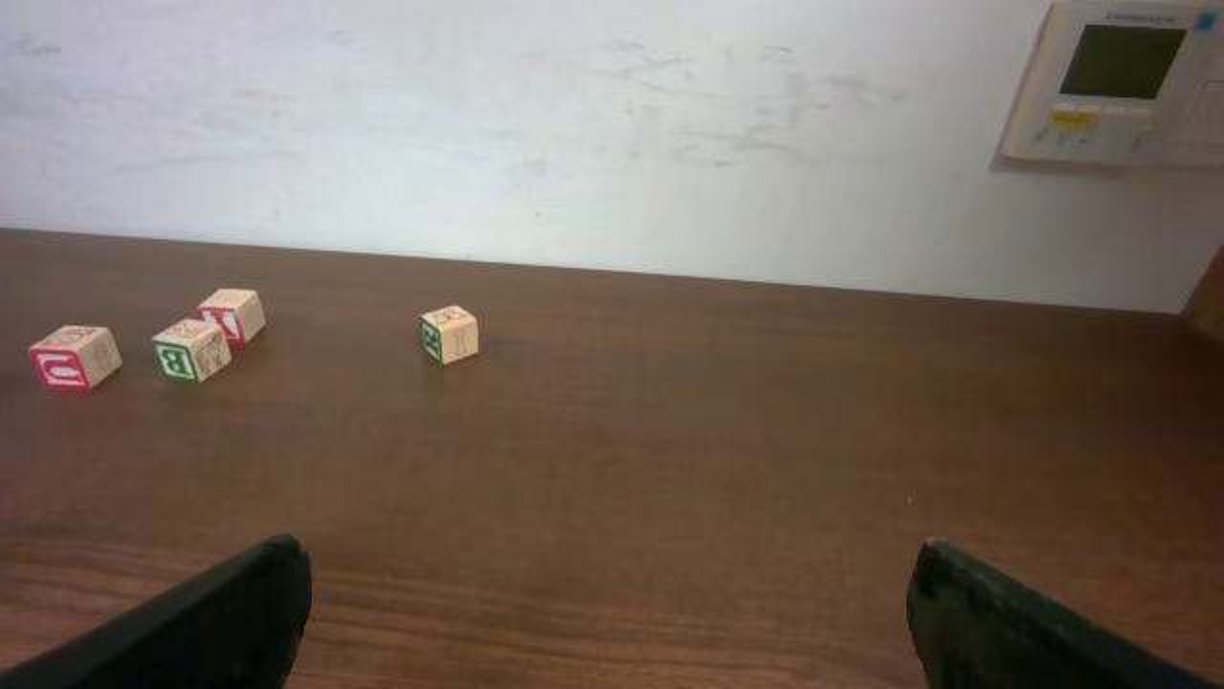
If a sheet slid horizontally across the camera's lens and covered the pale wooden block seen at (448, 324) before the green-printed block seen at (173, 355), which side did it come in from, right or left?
Right
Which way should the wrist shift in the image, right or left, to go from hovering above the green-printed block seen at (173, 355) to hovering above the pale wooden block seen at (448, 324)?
Right
